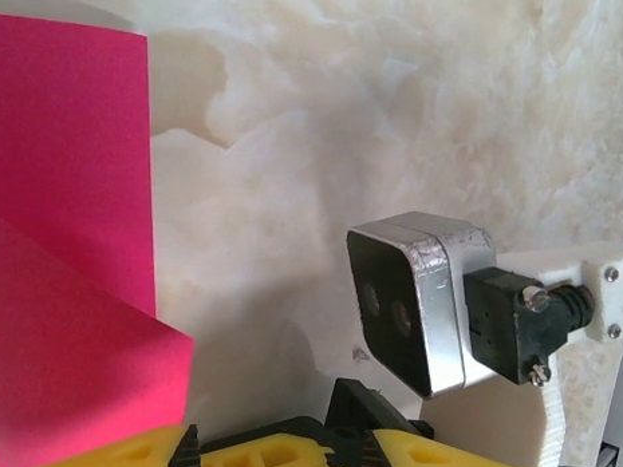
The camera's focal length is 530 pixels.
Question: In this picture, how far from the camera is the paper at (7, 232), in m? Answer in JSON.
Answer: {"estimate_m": 0.096}

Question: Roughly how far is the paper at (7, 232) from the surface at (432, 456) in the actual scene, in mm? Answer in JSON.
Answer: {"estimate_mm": 85}

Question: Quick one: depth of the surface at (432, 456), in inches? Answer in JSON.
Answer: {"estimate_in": 3.1}

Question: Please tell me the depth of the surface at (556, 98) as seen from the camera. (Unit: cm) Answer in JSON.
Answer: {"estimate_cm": 31.4}

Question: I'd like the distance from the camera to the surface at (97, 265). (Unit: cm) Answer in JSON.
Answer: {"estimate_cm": 11.9}

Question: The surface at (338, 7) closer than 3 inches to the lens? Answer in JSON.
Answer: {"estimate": false}

